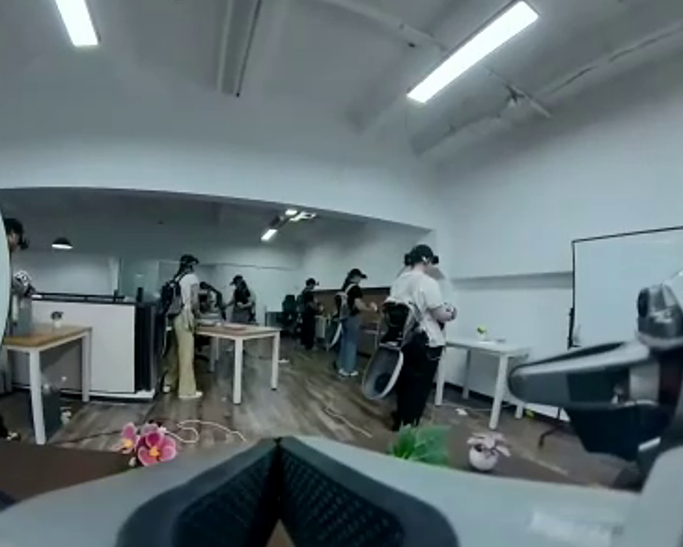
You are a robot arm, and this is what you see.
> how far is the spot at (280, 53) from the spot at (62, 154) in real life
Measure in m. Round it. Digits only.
2.4
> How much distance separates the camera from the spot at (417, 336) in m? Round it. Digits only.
2.2
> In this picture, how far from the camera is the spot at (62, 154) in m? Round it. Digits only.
1.9
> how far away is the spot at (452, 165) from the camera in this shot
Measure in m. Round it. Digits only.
3.7
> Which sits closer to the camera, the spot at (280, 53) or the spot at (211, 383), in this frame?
spot at (280, 53)
